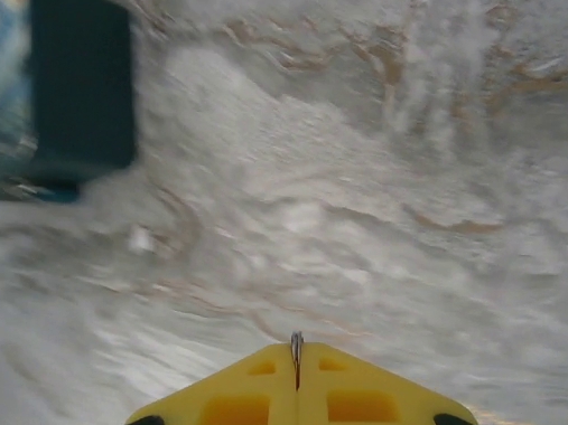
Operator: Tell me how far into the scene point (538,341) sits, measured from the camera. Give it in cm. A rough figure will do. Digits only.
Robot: 16
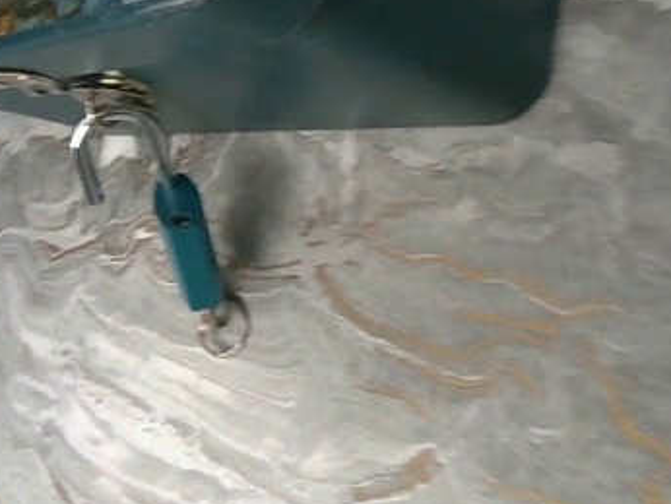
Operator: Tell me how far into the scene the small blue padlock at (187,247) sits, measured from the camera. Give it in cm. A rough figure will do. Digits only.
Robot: 18
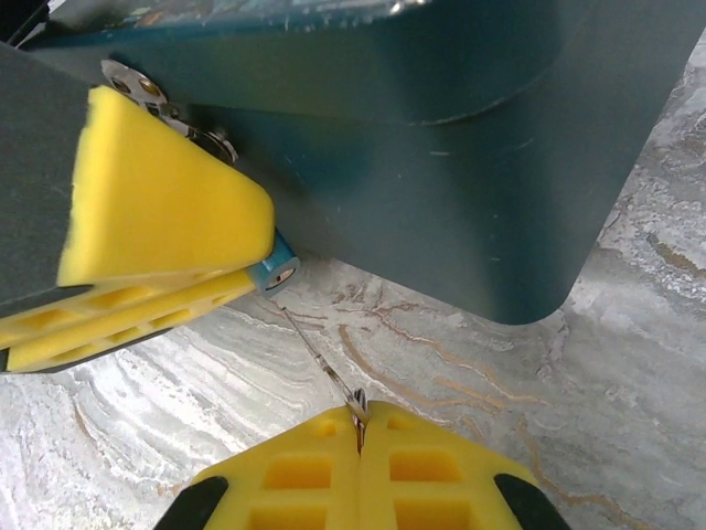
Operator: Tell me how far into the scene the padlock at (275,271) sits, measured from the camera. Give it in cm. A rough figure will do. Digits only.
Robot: 10
